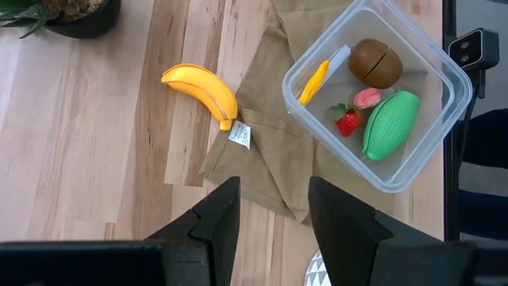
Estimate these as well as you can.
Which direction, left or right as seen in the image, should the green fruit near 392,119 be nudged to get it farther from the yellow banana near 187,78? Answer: right
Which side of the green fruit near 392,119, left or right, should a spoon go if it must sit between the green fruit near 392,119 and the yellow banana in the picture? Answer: left
